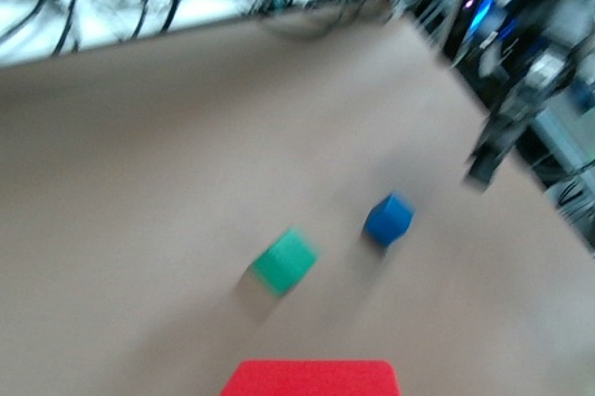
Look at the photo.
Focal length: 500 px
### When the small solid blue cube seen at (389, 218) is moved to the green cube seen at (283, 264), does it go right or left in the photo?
Left

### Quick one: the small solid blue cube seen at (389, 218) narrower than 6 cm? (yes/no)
No

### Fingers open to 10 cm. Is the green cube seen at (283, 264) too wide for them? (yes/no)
No

